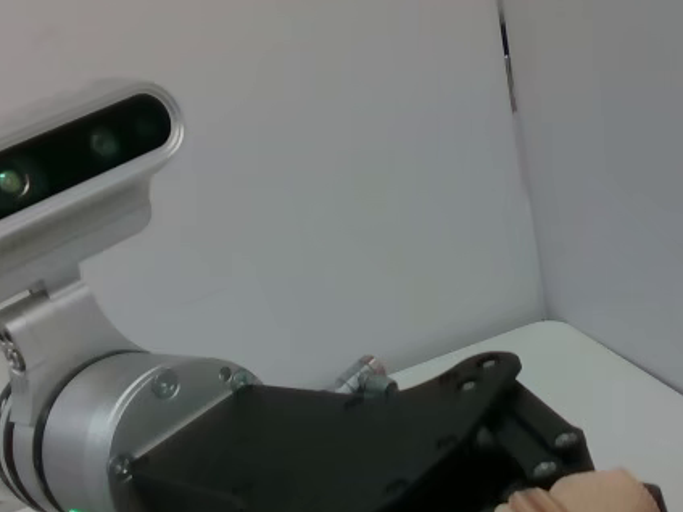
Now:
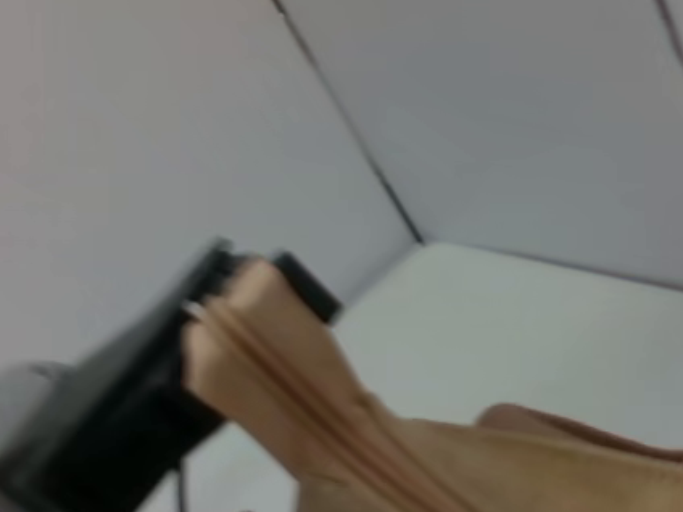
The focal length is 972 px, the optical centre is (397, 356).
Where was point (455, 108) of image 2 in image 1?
[650, 205]
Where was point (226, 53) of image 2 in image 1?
[439, 66]
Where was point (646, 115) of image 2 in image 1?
out of view
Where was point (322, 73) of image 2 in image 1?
[523, 119]
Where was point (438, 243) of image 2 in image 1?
[562, 322]
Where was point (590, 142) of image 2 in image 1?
out of view
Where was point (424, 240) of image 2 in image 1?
[549, 313]
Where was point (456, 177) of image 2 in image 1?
[618, 270]
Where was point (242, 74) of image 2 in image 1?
[445, 92]
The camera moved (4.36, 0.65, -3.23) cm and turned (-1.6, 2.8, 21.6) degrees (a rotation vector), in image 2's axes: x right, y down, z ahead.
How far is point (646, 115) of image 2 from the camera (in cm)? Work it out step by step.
Match in image 1: out of view, so can't triangulate
Estimated depth ≈ 52.7 cm
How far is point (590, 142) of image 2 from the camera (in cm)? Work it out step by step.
Match in image 1: out of view, so can't triangulate
Estimated depth ≈ 58.6 cm
